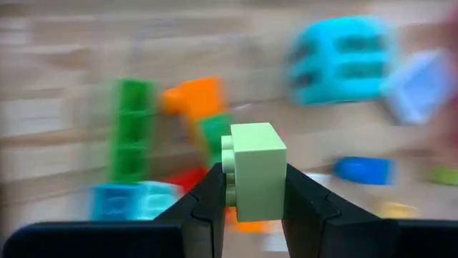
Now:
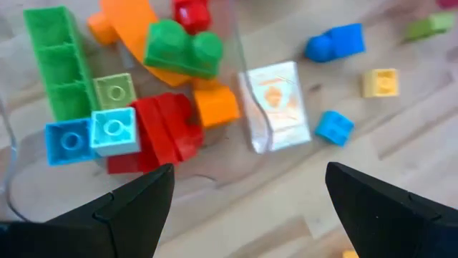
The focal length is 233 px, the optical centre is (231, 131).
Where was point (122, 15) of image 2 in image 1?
[196, 101]
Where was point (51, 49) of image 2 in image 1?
[128, 114]
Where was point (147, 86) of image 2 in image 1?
[191, 156]
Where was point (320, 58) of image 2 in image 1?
[347, 176]
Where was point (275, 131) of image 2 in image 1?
hidden
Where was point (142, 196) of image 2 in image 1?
on the gripper
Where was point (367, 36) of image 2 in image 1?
[392, 166]
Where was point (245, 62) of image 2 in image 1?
hidden
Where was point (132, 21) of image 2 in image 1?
[202, 108]
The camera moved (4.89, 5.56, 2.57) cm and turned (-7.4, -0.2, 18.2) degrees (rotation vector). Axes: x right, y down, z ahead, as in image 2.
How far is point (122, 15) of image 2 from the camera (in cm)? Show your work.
In image 1: (196, 101)
Lens distortion: small
With the camera's turn undone = (196, 101) rotated by (7.4, 0.2, -18.2) degrees = (183, 83)
Shift in y = 83 − 15 = 68 px
Pixels from centre = 83 − 131 = -48 px
Depth = (focal length × move down − pixels from centre × move ahead) ÷ shift = (233 × 5.56 − (-48) × 2.57) ÷ 68 = (1295.48 − (-123.36)) ÷ 68 = 1418.84 ÷ 68 = 20.9 cm
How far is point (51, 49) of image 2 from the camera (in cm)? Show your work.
In image 1: (128, 114)
Lens distortion: small
With the camera's turn undone = (128, 114) rotated by (7.4, 0.2, -18.2) degrees = (123, 117)
Shift in x = 123 − 51 = 72 px
Pixels from centre = 123 − 231 = -108 px
Depth = (focal length × move right − pixels from centre × move ahead) ÷ shift = (233 × 4.89 − (-108) × 2.57) ÷ 72 = (1139.37 − (-277.56)) ÷ 72 = 1416.93 ÷ 72 = 19.7 cm
